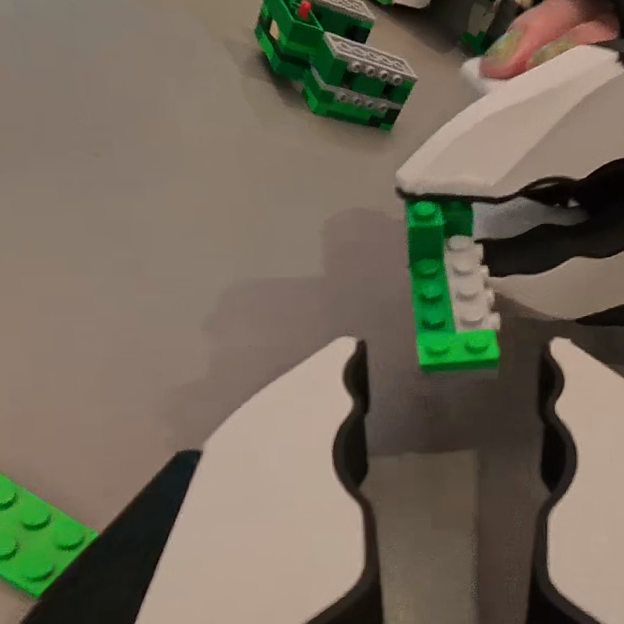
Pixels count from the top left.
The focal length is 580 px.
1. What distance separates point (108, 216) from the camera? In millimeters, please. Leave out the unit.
215
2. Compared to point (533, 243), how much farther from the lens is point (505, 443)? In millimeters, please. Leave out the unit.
54
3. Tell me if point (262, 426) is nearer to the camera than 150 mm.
Yep.
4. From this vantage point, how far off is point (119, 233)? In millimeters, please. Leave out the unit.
212
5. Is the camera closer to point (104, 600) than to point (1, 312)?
Yep.
